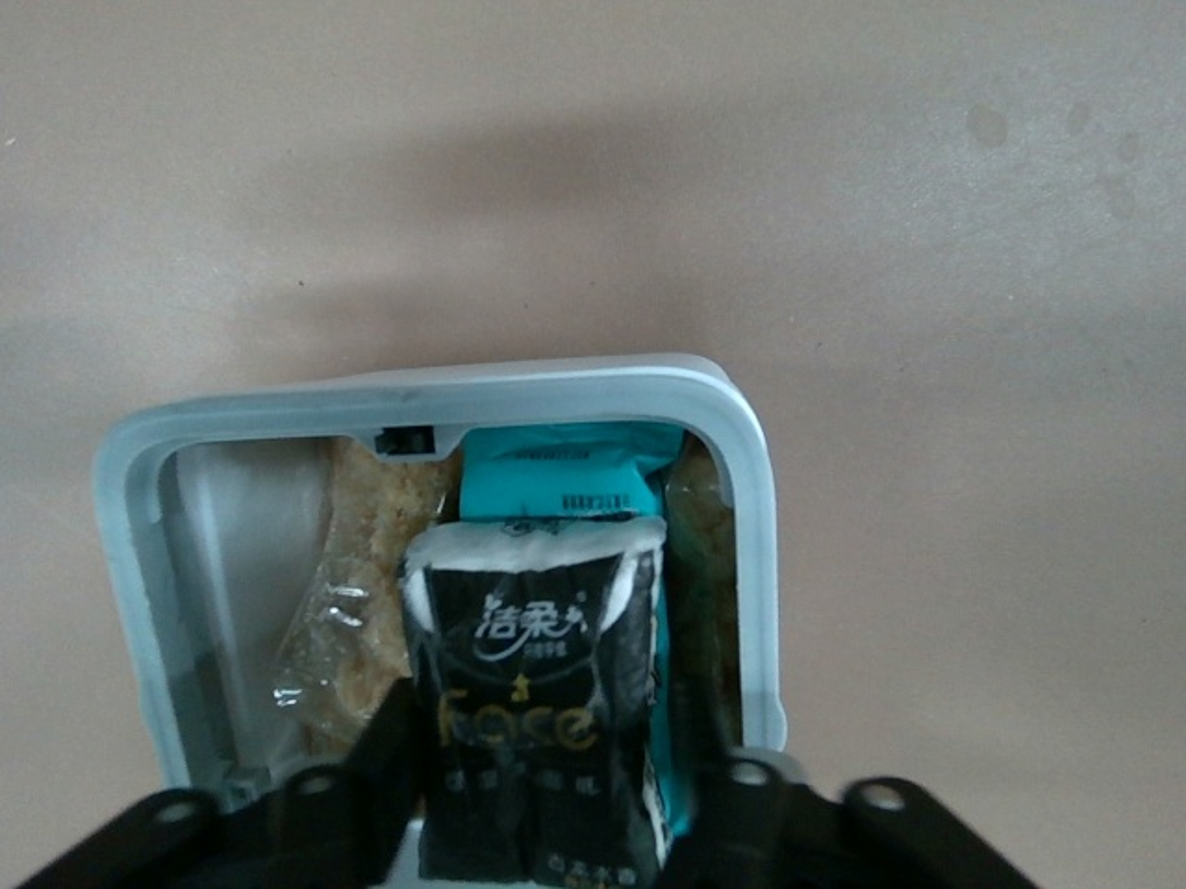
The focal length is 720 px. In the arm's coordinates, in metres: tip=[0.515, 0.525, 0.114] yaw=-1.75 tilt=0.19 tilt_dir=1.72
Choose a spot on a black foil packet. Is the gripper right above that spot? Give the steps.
Black foil packet: at (534, 713)
Spot straight below the gripper: (550, 708)
Error right in the picture ≈ 0.003 m
Error up in the picture ≈ 0.013 m
Picture right, in the arm's axes = (cos(yaw), sin(yaw)) = (cos(-1.75), sin(-1.75)) = (-0.178, -0.984)
Picture up, in the arm's axes = (-sin(yaw), cos(yaw)) = (0.984, -0.178)
Move = error right × picture right + error up × picture up = 0.003 × (-0.178, -0.984) + 0.013 × (0.984, -0.178) = (0.012, -0.005) m
Target = tip + move = (0.515, 0.525) + (0.012, -0.005) = (0.527, 0.520) m
Distance to move = √(0.012² + (-0.005)²) = 0.013 m
Lined up (within 0.02 m)? 0.013 < 0.02, so yes
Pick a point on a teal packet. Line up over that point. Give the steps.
Teal packet: at (556, 482)
Spot straight below the gripper: (550, 708)
Error right in the picture ≈ 0.001 m
Error up in the picture ≈ 0.051 m
Picture right, in the arm's axes = (cos(yaw), sin(yaw)) = (cos(-1.75), sin(-1.75)) = (-0.178, -0.984)
Picture up, in the arm's axes = (-sin(yaw), cos(yaw)) = (0.984, -0.178)
Move = error right × picture right + error up × picture up = 0.001 × (-0.178, -0.984) + 0.051 × (0.984, -0.178) = (0.050, -0.010) m
Target = tip + move = (0.515, 0.525) + (0.050, -0.010) = (0.565, 0.515) m
Distance to move = √(0.050² + (-0.010)²) = 0.051 m
Lined up before moving (within 0.02 m)? 0.051 ≥ 0.02, so no
